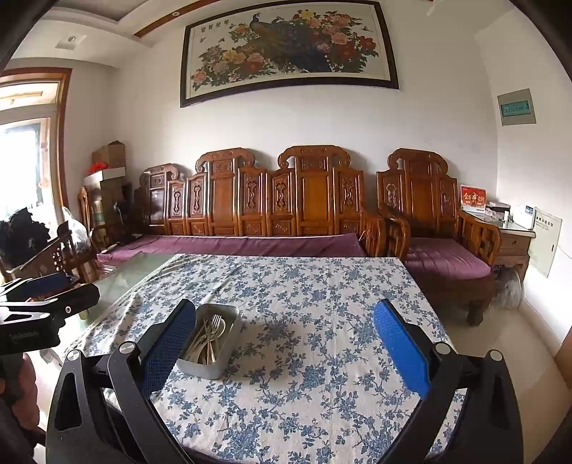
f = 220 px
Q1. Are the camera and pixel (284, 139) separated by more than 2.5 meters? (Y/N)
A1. N

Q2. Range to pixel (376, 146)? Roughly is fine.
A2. 1.4 meters from the camera.

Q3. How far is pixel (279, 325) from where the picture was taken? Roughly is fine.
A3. Around 0.6 meters.

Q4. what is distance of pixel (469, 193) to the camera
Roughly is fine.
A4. About 1.3 meters from the camera.

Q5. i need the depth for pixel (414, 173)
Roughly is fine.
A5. The depth is 1.4 meters.

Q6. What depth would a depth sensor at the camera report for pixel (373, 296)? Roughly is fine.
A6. The depth is 0.6 meters.

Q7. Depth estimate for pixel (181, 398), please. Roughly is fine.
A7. Maybe 0.3 meters.

